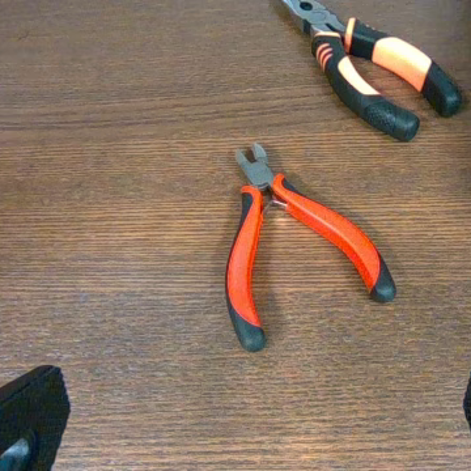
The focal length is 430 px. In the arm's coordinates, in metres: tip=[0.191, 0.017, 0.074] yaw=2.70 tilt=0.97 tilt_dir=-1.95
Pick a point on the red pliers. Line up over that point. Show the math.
Red pliers: at (327, 223)
Spot straight below the gripper: (283, 425)
Offset right in the image: about 0.022 m
Offset up in the image: about 0.087 m
Image right, in the arm's axes = (cos(yaw), sin(yaw)) = (cos(2.70), sin(2.70)) = (-0.904, 0.427)
Image up, in the arm's axes = (-sin(yaw), cos(yaw)) = (-0.427, -0.904)
Move = offset right * image right + offset up * image up = 0.022 * (-0.904, 0.427) + 0.087 * (-0.427, -0.904) = (-0.057, -0.069) m
Goal = tip + move = (0.191, 0.017) + (-0.057, -0.069) = (0.134, -0.052) m
Distance to move = sqrt((-0.057)^2 + (-0.069)^2) = 0.089 m
Lined up to begin with (within 0.02 m)? 0.089 >= 0.02, so no
